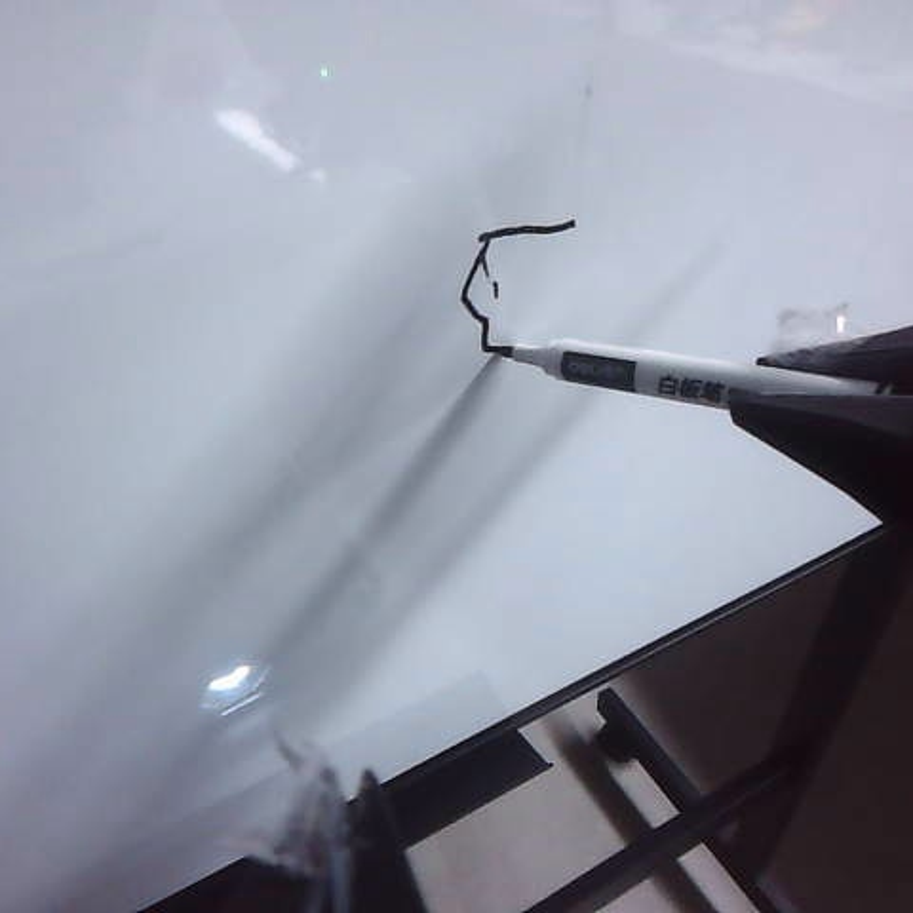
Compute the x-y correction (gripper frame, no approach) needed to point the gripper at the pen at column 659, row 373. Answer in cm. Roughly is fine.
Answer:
The gripper should go 8 cm to the right and 3 cm down.
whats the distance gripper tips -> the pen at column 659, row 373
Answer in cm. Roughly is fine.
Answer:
21 cm, roughly.
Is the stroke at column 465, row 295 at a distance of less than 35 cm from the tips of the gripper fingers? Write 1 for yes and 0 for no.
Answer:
1
